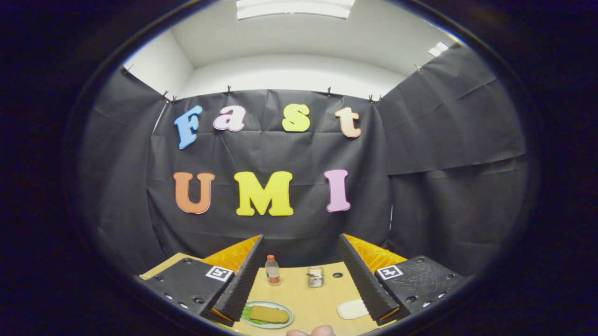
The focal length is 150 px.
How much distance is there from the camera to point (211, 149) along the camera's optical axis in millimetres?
857

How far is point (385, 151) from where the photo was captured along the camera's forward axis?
3.280ft

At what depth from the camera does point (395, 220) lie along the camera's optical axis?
34.97 inches

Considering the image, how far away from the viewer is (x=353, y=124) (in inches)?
40.81

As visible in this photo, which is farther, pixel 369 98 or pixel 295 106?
pixel 369 98

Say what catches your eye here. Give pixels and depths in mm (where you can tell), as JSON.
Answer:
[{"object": "small silvery toaster", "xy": [315, 276], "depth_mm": 534}, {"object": "white tray", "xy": [352, 308]}, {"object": "leafy greens", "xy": [245, 311]}, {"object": "red cap", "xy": [270, 257], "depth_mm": 519}, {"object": "tan bread slice", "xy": [269, 314]}, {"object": "wooden table", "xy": [303, 298]}]

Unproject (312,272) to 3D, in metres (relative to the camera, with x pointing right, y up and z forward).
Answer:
(0.043, -0.573, 0.570)

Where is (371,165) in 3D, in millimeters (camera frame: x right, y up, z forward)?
(482, 40, 990)

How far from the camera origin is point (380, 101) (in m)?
1.00

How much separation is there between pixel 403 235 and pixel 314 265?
674 mm

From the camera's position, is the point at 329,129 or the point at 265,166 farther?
the point at 329,129

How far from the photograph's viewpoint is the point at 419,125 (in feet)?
2.21

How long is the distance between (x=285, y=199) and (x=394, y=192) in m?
0.77

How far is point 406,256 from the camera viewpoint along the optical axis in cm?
68.7

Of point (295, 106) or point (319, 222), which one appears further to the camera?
point (295, 106)

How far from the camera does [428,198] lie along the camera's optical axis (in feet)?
2.10

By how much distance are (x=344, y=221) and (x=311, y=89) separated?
45.50 inches

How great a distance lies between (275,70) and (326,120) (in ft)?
2.36
